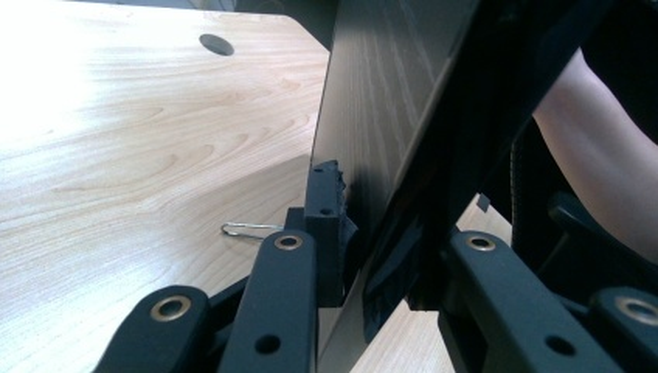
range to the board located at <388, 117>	7.7 cm
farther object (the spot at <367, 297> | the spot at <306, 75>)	the spot at <306, 75>
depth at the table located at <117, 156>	28.9 cm
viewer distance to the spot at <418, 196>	6.7 cm
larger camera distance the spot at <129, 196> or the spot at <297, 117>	the spot at <297, 117>
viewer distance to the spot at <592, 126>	32.0 cm
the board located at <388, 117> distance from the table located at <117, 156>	28.9 cm
